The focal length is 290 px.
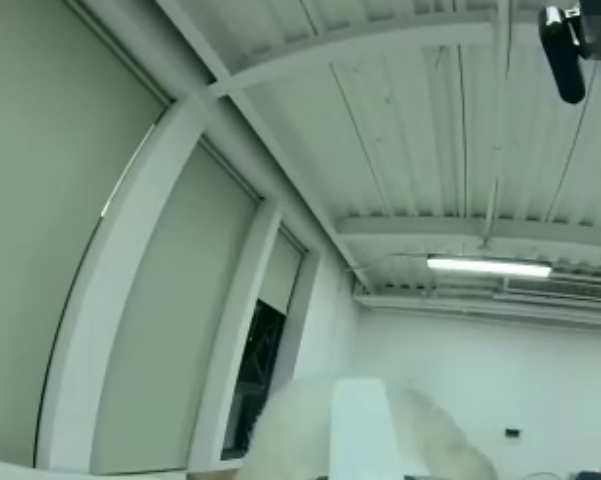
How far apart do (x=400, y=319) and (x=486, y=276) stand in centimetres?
125.8

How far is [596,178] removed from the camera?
4.930 ft

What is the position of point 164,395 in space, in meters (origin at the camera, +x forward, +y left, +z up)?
(1.566, 0.857, -0.868)

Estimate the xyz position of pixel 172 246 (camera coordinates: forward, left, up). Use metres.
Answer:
(1.759, 0.752, -0.015)

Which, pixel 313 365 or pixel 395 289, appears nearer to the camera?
pixel 313 365

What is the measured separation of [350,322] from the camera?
3594 millimetres

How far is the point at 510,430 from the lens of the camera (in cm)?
230.4

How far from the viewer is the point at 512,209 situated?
2.092 meters

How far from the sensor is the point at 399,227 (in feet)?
8.555

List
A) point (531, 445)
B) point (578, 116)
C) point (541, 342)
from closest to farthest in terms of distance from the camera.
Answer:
point (578, 116) → point (531, 445) → point (541, 342)

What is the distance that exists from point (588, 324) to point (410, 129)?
10.799ft

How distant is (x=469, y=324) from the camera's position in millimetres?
3219

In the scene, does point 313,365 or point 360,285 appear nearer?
point 313,365

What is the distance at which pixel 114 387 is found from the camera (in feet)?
4.319

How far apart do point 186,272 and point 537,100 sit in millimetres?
2279

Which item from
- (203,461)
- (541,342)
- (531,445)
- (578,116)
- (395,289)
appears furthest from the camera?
(395,289)

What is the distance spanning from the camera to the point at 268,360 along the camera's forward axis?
8.479 ft

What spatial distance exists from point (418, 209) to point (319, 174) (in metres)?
0.907

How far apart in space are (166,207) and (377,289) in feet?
9.854

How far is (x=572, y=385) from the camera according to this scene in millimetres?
2226

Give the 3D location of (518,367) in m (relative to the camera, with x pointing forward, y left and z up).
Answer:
(2.654, -2.583, -1.382)

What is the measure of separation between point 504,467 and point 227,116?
421.7 centimetres

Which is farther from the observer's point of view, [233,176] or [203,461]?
[233,176]
